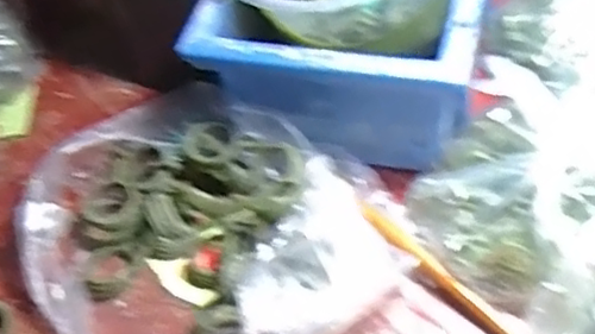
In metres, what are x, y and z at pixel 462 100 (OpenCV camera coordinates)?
(0.075, -0.030, 0.338)

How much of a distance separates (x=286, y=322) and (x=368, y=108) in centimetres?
10.4

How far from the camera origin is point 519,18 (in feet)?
1.188

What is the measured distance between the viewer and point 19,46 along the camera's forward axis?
418 millimetres

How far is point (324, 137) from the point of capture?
0.362 metres

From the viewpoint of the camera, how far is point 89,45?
46.0 centimetres

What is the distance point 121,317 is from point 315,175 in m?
0.102

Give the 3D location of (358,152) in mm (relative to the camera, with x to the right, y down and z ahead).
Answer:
(30, -7, 365)

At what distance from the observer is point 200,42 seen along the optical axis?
32.5 cm

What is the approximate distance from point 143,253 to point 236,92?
8.2 cm

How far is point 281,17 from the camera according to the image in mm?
318

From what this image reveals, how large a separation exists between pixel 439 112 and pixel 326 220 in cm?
8.2

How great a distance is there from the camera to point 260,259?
0.976 ft

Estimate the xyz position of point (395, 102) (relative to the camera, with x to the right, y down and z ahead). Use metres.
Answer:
(0.044, -0.028, 0.333)

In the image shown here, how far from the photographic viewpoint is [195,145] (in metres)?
0.361

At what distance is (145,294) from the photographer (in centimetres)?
34.5

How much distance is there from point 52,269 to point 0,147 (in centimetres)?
9.8
